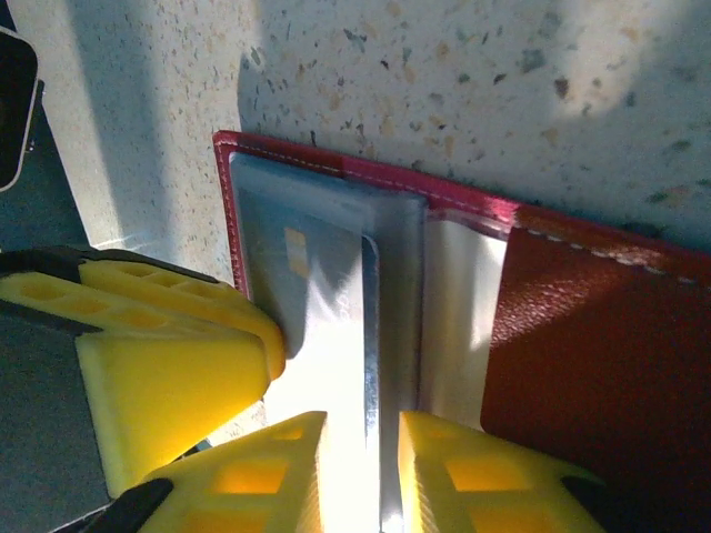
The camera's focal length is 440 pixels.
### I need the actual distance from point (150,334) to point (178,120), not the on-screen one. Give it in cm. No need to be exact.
11 centimetres

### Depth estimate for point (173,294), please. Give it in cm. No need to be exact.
12 centimetres

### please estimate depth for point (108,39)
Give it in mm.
210 millimetres

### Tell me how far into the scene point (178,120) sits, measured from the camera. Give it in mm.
169 millimetres

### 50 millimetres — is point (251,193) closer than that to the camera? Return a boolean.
False

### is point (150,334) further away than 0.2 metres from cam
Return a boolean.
False

